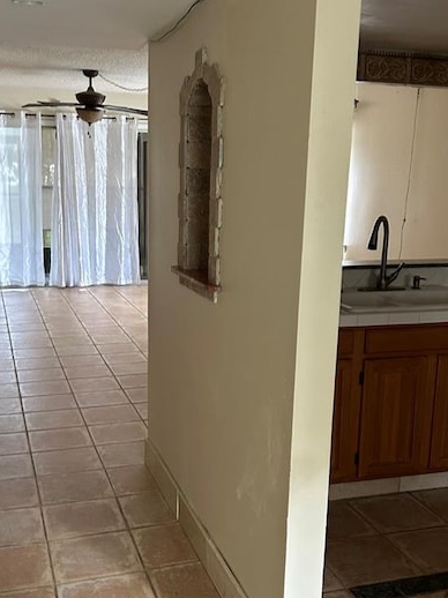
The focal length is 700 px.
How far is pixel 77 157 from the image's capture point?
796cm

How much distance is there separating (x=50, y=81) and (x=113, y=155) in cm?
157

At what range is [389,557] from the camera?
2.72 m

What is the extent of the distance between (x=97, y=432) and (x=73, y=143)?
15.7 feet

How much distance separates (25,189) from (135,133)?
1.42m

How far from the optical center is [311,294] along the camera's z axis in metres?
1.81

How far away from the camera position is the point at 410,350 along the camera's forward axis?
3.08 meters

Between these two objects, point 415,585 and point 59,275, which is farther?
point 59,275

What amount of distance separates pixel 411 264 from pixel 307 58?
2.08 meters

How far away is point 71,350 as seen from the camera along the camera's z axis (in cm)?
561

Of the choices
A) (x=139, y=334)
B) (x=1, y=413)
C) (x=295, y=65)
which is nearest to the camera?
(x=295, y=65)

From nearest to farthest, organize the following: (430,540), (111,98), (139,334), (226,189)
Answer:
1. (226,189)
2. (430,540)
3. (139,334)
4. (111,98)

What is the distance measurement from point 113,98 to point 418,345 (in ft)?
19.8

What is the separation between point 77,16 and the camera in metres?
2.65

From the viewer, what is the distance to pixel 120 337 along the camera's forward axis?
19.8ft

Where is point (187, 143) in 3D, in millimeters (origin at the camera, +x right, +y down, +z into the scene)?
(-135, -572, 2617)

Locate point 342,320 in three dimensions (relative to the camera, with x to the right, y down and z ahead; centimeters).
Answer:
(49, 9, 293)

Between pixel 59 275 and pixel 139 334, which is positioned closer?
pixel 139 334

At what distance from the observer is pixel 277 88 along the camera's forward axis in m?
1.88

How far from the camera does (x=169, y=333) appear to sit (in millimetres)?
3024

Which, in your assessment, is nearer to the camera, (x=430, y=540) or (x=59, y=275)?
(x=430, y=540)

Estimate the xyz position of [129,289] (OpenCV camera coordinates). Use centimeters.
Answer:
(-112, -11, 835)

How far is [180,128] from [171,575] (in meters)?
1.67
